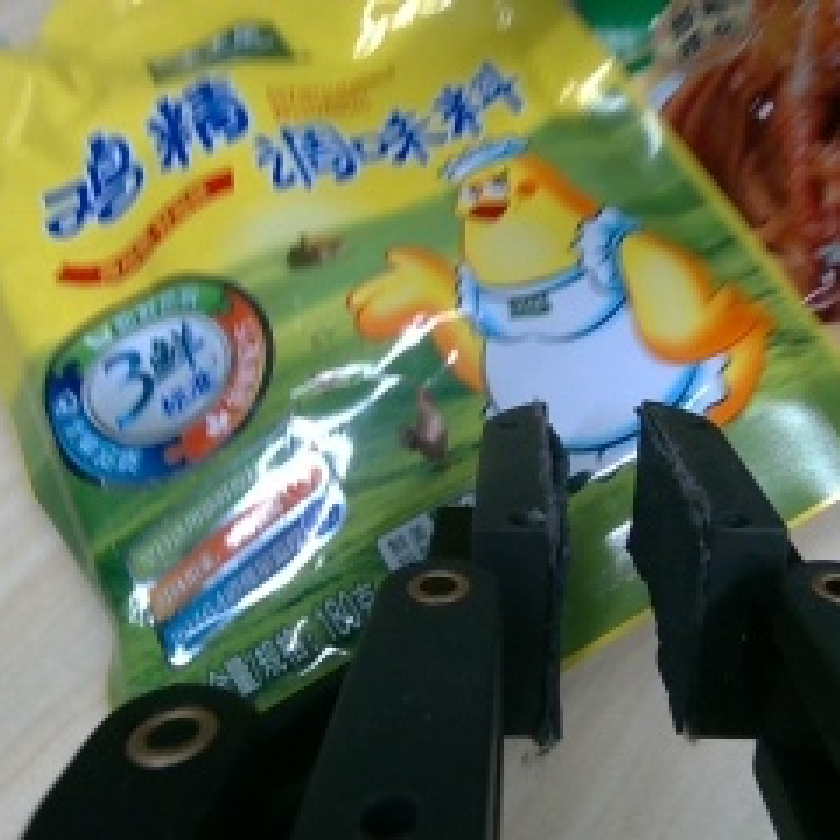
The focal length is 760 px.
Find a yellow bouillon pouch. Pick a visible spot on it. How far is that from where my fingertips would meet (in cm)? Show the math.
Where the fingertips would meet: pixel (593, 470), depth ≈ 11.4 cm
Yellow bouillon pouch: pixel (320, 229), depth ≈ 14.4 cm
Forward = object depth - fingertip depth = 14.4 - 11.4 = 3.0 cm
Right of the fingertips ≈ -4.9 cm
Down from the fingertips ≈ -4.4 cm
Straight-line distance = sqrt(forward^2 + right^2 + down^2) = sqrt(3.0^2 + (-4.9)^2 + (-4.4)^2) = 7.2 cm
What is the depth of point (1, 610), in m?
0.137
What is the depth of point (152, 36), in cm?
18.2
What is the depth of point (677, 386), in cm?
13.3
